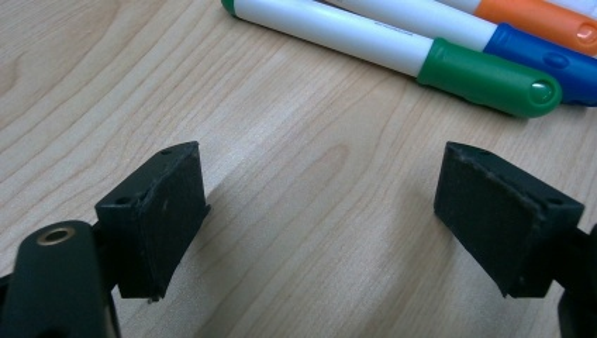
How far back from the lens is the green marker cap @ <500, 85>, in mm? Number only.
107

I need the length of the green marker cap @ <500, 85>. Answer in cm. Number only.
5

